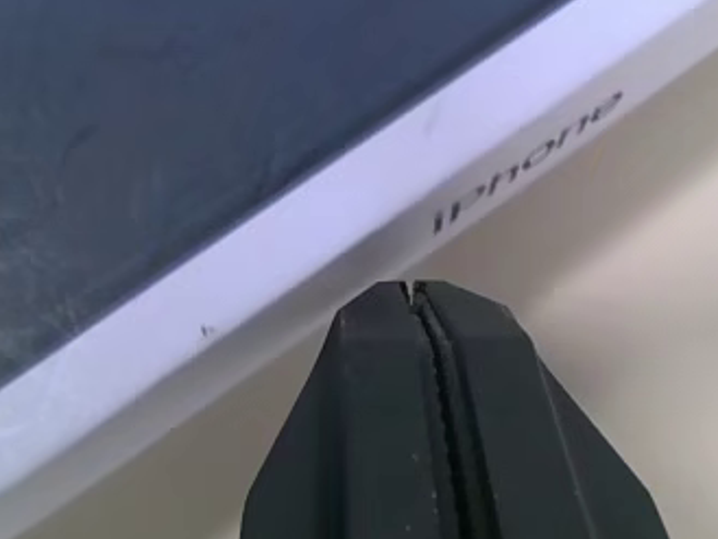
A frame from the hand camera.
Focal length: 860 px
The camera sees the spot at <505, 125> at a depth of 8.9 centimeters.
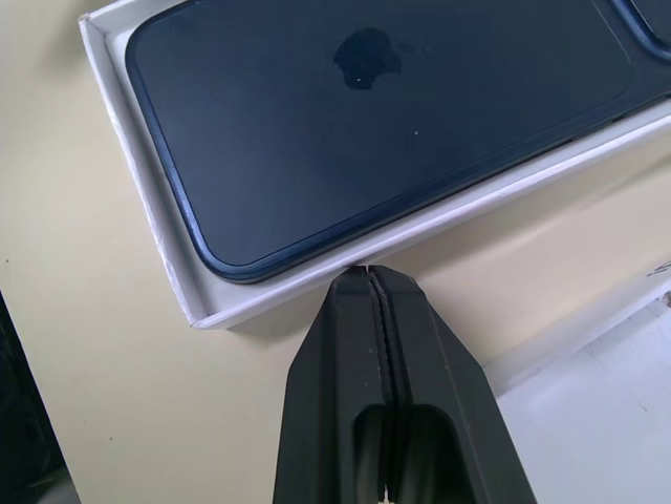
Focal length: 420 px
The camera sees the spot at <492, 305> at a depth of 10.6 centimeters.
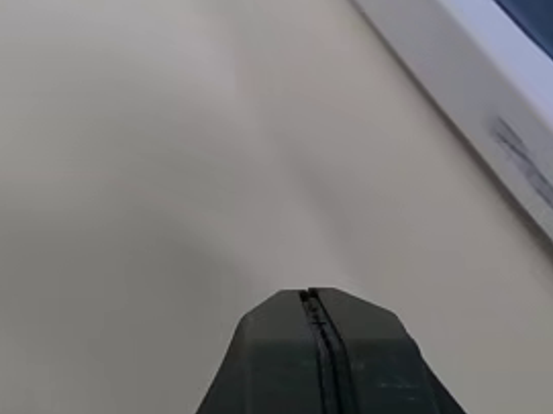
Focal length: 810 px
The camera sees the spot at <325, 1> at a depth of 16.5 centimeters.
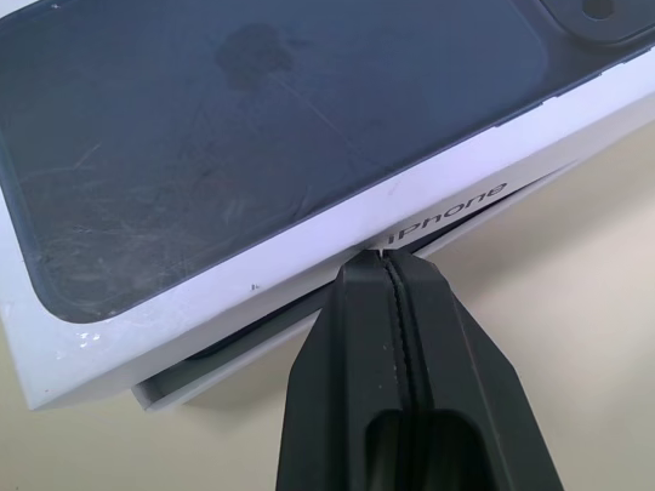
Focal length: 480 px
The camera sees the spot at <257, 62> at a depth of 10.2 centimeters.
